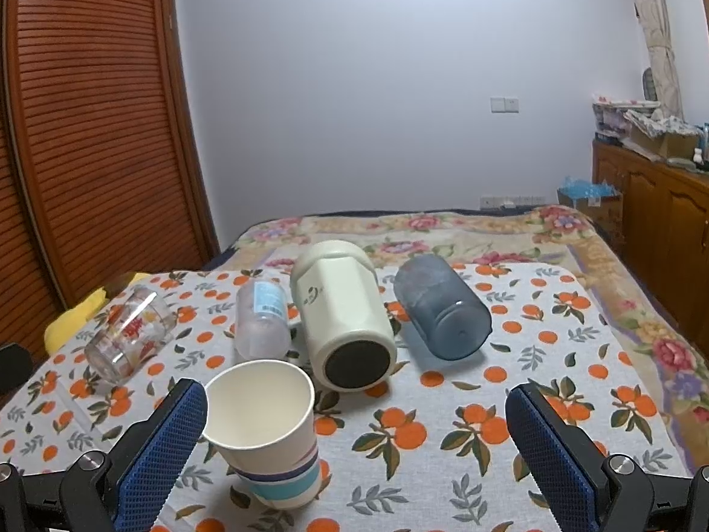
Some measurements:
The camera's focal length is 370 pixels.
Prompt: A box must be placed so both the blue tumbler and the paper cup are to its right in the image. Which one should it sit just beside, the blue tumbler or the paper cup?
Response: the paper cup

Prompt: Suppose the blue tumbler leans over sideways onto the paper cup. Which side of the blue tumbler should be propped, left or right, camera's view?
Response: left

